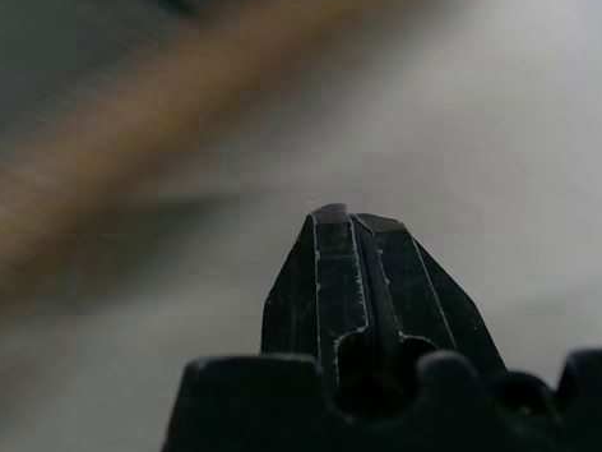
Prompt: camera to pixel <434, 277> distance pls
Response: Around 7.4 centimetres.

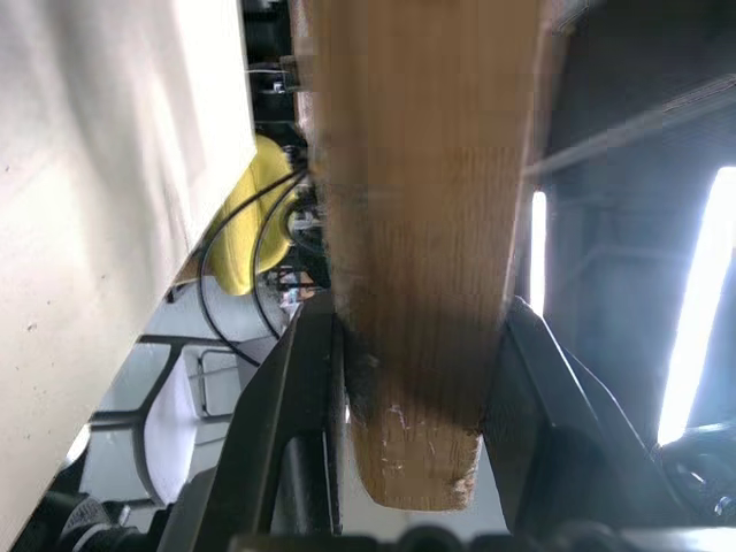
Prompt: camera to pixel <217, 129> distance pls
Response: Around 46.9 centimetres.

